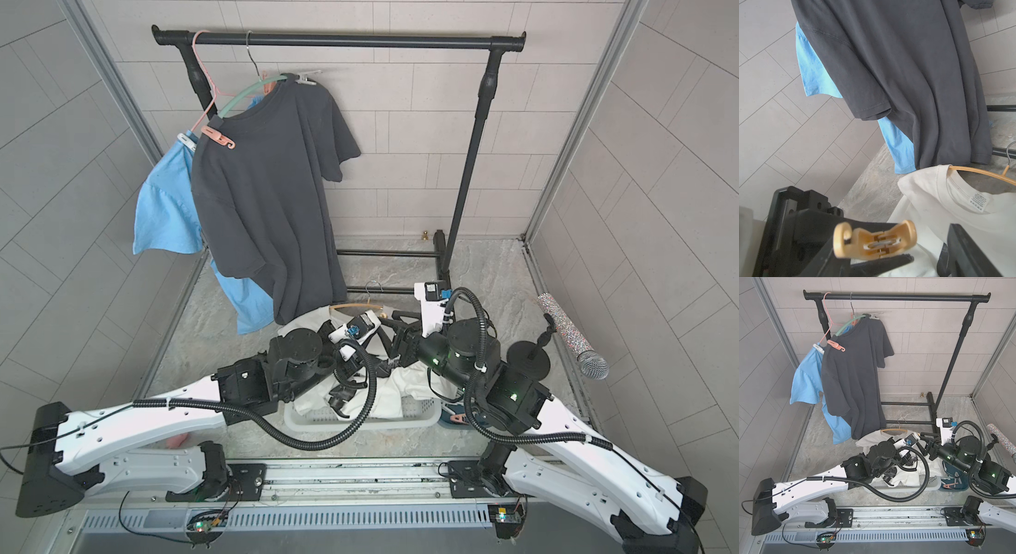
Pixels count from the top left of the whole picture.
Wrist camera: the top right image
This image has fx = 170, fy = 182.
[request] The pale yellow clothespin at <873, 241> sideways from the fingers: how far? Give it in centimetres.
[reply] 1.3 centimetres to the left
